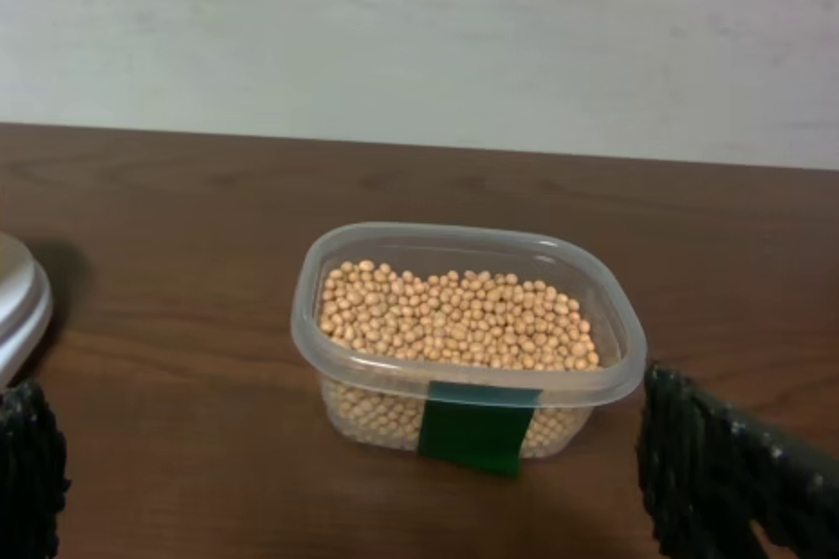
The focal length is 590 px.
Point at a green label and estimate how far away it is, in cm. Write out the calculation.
Pixel: (471, 433)
Edge pixels: (425, 413), (524, 433)
Apparent span = √((524 − 425)² + (433 − 413)²) = 101 px
Real span ≈ 4.6 cm
Distance = focal length × real span ÷ apparent span = 590 × 4.6 ÷ 101 = 26.9 cm
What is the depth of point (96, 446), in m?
0.287
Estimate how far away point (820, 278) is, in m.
0.430
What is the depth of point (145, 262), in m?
0.421
